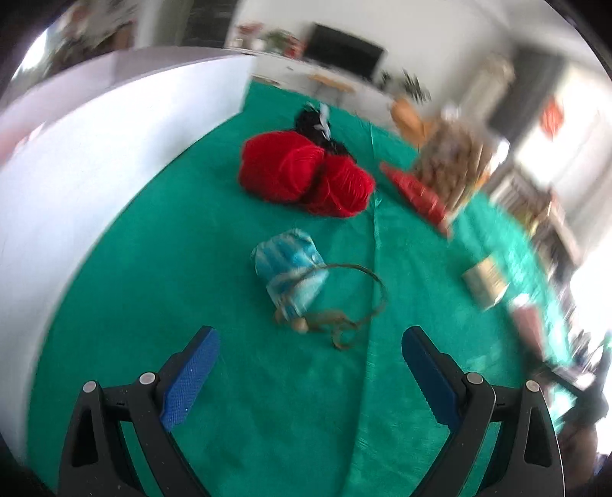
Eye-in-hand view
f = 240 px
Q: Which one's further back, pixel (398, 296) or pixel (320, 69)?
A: Pixel (320, 69)
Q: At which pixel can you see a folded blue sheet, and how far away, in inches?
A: I can't tell, because I don't see any folded blue sheet.
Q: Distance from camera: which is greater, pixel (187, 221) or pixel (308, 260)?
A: Pixel (187, 221)
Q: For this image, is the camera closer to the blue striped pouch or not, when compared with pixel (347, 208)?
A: Yes
